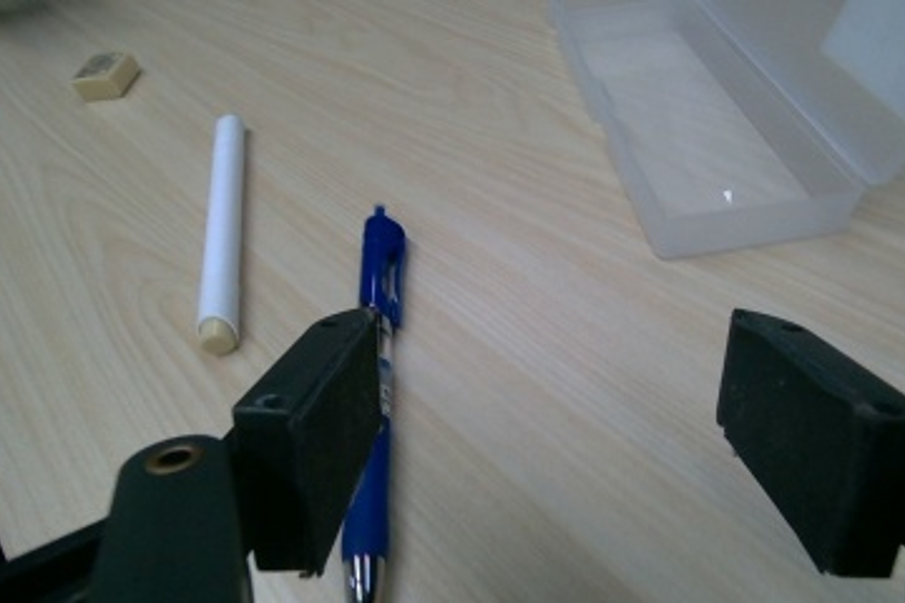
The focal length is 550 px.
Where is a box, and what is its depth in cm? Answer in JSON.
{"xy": [770, 101], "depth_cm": 23.9}
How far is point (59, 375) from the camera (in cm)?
18.4
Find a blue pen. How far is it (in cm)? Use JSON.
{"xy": [385, 234], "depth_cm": 20.2}
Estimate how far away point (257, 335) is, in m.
0.190
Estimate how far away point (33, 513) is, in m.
0.153
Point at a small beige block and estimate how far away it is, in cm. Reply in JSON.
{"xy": [104, 79], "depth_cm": 30.3}
